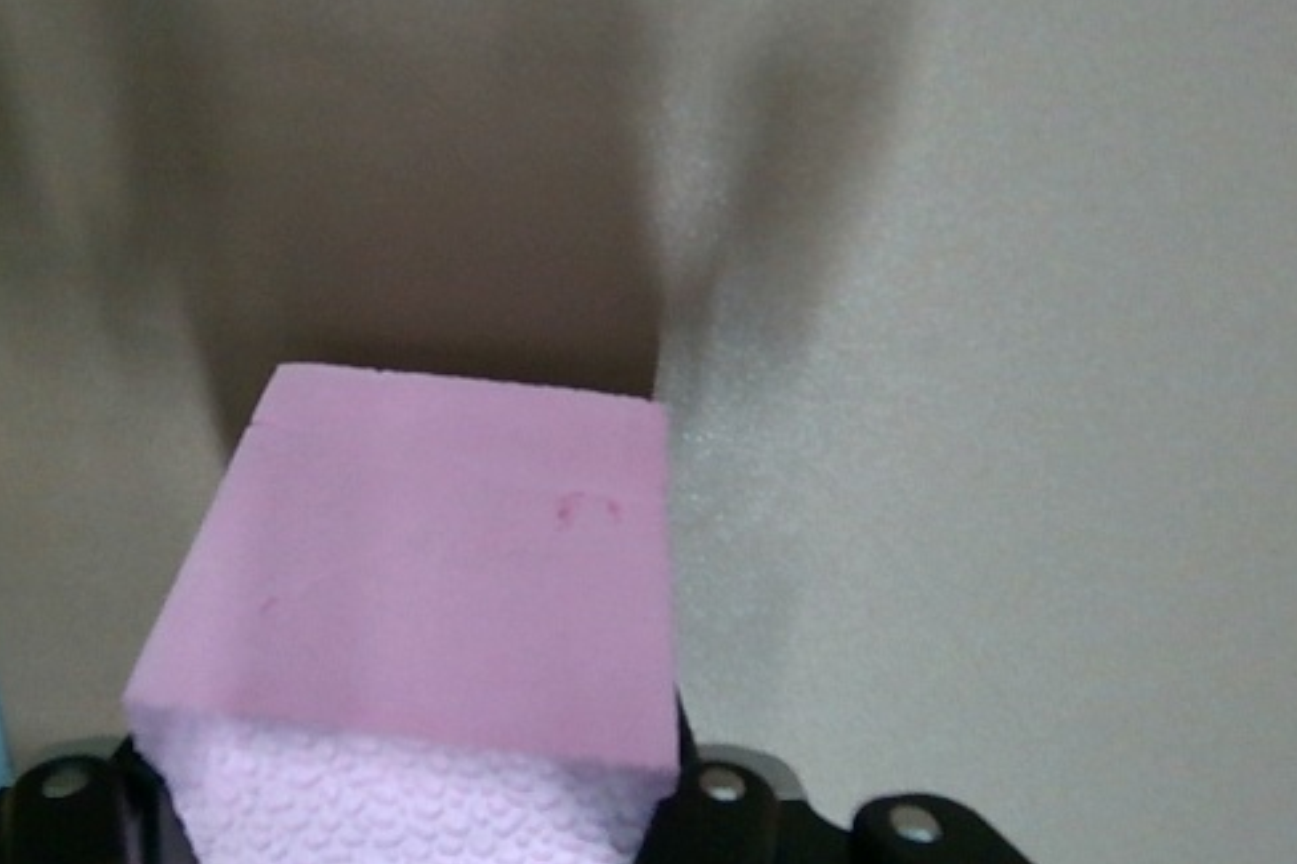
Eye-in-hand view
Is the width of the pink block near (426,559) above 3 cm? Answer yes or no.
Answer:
Yes
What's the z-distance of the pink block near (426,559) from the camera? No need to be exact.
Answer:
5 in
